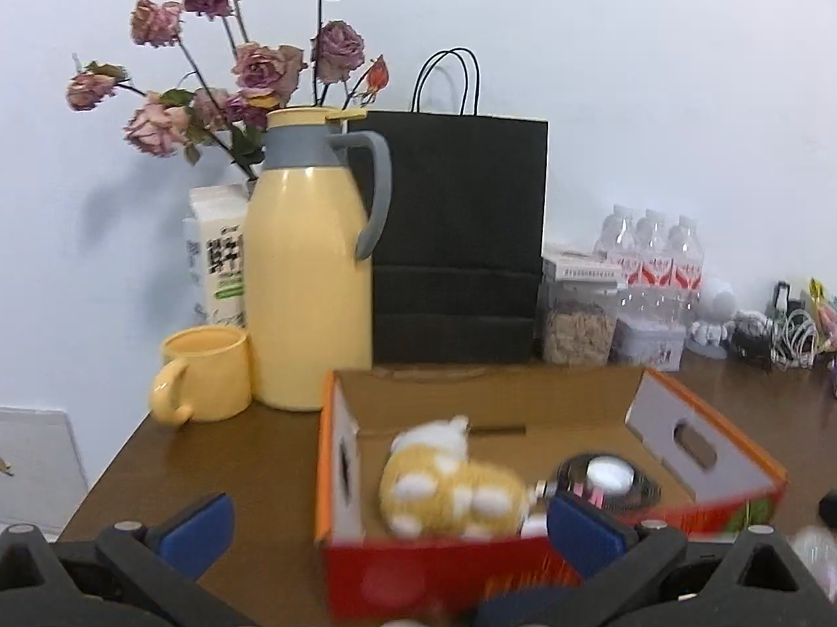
If the plush toy drifted to the right in the image, would it gain clearance from the yellow mug?
(A) yes
(B) no
(A)
Would the plush toy need a longer hook than the yellow mug to pull it in to the camera?
(A) no
(B) yes
(A)
If a push sent the yellow mug sliding away from the plush toy, which direction would it head from the camera's viewpoint, left or right?
(A) left
(B) right
(A)
